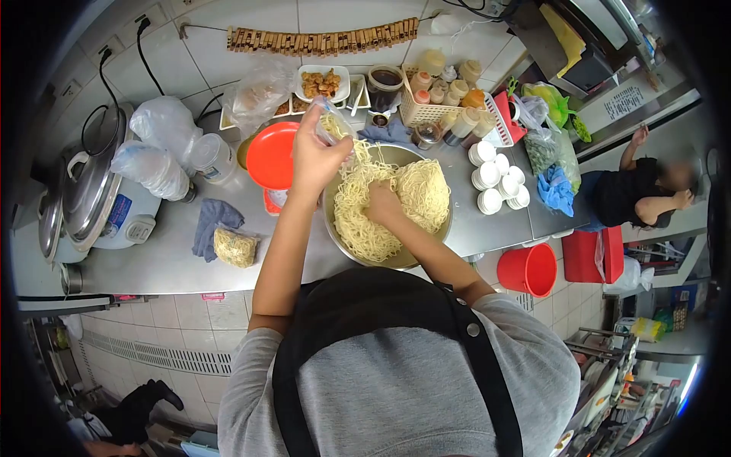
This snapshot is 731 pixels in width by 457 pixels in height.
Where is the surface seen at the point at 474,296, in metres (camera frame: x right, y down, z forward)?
(0.167, 0.108, 0.340)

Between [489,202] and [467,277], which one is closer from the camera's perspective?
[467,277]

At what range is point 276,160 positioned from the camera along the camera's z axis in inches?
17.70

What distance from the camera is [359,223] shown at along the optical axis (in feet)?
1.76

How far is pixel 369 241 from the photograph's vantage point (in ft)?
1.78

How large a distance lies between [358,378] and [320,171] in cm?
23.0

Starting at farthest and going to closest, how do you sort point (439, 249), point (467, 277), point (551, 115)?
point (551, 115) → point (439, 249) → point (467, 277)

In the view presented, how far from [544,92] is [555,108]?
0.292ft

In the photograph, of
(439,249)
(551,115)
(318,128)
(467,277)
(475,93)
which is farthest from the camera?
(551,115)

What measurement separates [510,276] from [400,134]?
48.23 inches

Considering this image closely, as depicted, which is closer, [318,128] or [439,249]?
[318,128]

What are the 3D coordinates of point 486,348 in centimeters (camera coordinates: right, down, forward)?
(11.5, 11.8, 19.0)

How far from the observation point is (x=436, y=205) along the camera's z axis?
532mm

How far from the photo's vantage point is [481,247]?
696mm

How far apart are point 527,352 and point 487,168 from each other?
0.59 m

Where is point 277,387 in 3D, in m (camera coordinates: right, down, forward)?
(-0.090, 0.155, 0.177)

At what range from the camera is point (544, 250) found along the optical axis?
3.948 feet

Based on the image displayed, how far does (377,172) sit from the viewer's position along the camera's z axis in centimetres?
58.9

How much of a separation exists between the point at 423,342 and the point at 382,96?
0.65 meters

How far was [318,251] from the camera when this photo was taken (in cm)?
61.0

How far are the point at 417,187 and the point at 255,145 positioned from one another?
0.38 m

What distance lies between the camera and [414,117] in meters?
0.62

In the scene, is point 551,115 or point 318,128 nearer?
point 318,128
